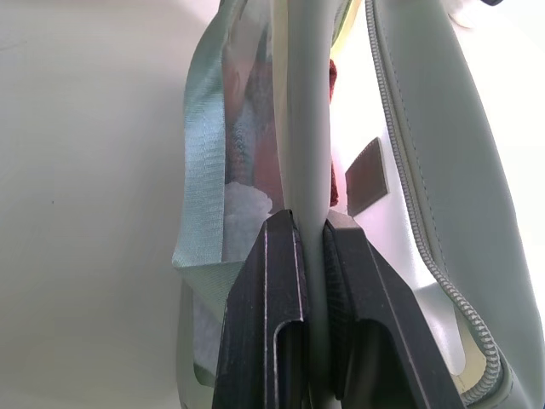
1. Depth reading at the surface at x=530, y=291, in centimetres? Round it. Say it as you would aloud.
nine centimetres
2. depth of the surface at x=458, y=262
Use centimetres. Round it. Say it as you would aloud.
nine centimetres
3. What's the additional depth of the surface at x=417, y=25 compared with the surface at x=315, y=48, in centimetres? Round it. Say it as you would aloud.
three centimetres
